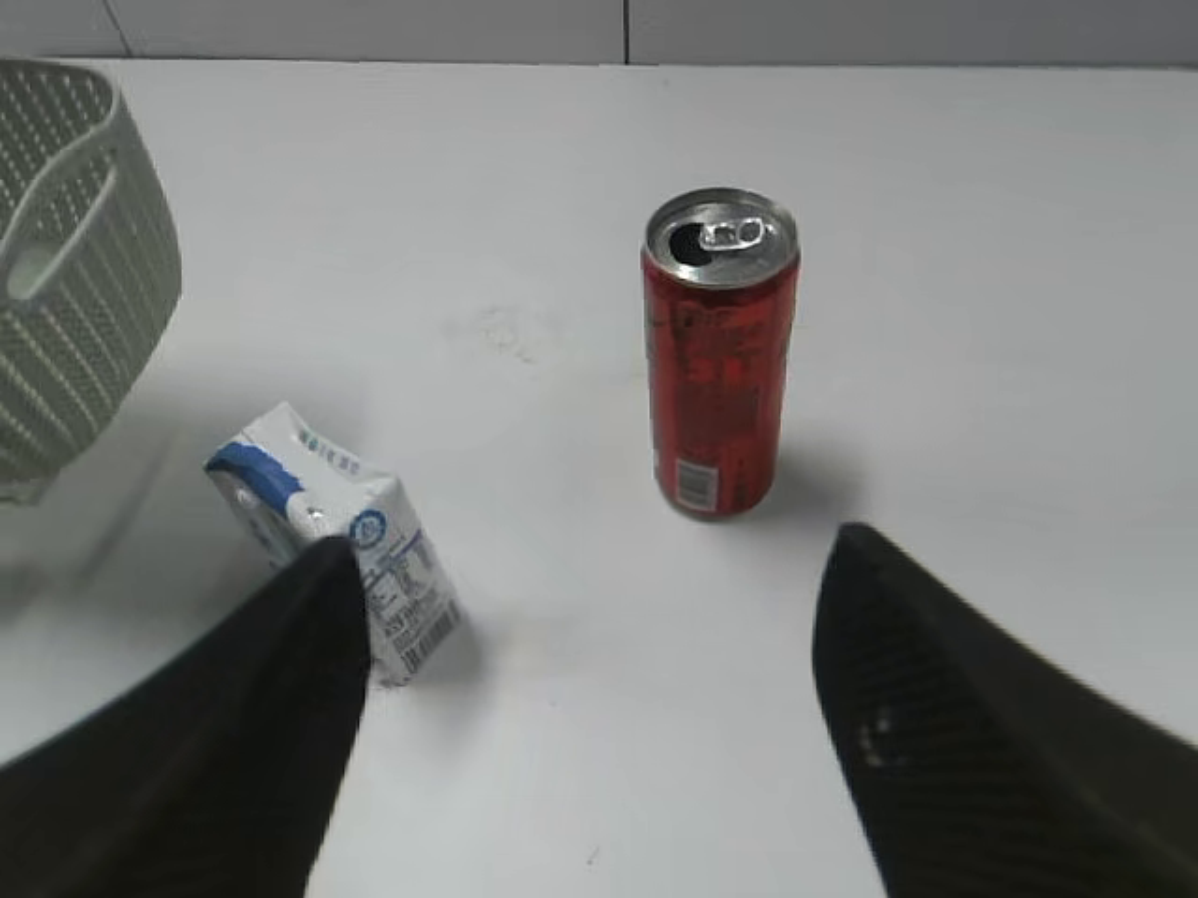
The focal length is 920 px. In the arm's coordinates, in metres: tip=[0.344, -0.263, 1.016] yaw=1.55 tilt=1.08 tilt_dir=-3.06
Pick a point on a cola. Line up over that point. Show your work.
Cola: at (721, 354)
Going straight down, the gripper lands: below the image
Offset right in the image ≈ 0.024 m
Offset up in the image ≈ 0.162 m
Image right, in the arm's axes = (cos(yaw), sin(yaw)) = (cos(1.55), sin(1.55)) = (0.021, 1.000)
Image up, in the arm's axes = (-sin(yaw), cos(yaw)) = (-1.000, 0.021)
Move = offset right × image right + offset up × image up = 0.024 × (0.021, 1.000) + 0.162 × (-1.000, 0.021) = (-0.161, 0.027) m
New position = tip + move = (0.344, -0.263) + (-0.161, 0.027) = (0.183, -0.236) m
Distance to move = √((-0.161)² + 0.027²) = 0.163 m
Lined up already (within 0.02 m)? 0.163 ≥ 0.02, so no
